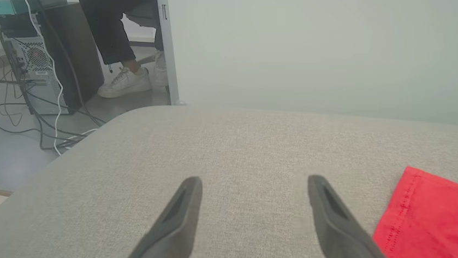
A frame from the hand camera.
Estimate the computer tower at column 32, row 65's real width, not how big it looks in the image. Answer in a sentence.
The computer tower at column 32, row 65 is approximately 1.4 ft in width.
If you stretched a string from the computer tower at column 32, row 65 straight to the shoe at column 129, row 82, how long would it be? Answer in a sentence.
The distance of the computer tower at column 32, row 65 from the shoe at column 129, row 82 is about 1.6 ft.
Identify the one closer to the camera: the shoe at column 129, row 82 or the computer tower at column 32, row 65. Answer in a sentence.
Between the shoe at column 129, row 82 and the computer tower at column 32, row 65, the one more in the foreground is the computer tower.
